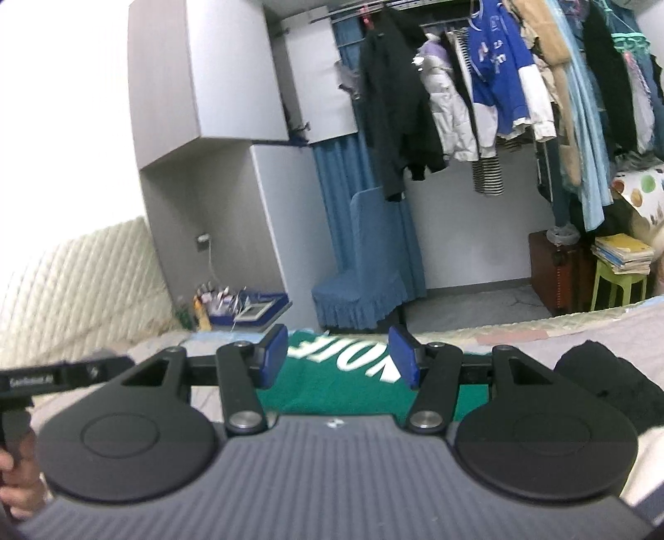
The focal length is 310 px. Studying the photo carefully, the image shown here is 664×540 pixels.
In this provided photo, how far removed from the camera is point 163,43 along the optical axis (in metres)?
0.960

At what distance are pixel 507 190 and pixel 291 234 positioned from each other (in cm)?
141.3

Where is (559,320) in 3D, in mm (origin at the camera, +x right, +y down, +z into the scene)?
(563, 157, 624)

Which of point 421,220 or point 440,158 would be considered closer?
point 440,158

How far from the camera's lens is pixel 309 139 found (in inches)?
77.39

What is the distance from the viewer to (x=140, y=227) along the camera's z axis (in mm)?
1173

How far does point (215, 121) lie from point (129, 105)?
1.923 feet

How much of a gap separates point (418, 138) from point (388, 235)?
577mm

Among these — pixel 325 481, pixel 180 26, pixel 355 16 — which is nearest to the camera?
pixel 325 481

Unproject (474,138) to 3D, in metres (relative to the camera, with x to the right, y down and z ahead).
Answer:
(0.624, -0.559, 1.242)

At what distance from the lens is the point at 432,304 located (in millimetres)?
2044

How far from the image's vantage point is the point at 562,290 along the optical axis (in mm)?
1319

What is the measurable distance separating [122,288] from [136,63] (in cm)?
109.8

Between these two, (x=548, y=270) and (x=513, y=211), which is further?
(x=513, y=211)

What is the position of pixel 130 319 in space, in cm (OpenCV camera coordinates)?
(-87.0, 25.0, 105.3)

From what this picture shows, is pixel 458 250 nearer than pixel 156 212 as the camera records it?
No

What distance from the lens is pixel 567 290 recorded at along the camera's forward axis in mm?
1304

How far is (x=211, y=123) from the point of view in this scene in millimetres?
1092

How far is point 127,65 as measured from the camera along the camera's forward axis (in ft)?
3.501

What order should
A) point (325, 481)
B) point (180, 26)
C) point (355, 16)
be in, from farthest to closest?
point (355, 16), point (180, 26), point (325, 481)

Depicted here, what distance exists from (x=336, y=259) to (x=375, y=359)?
65.59 inches

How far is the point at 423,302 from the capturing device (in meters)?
2.107

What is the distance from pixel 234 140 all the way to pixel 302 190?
0.606 m
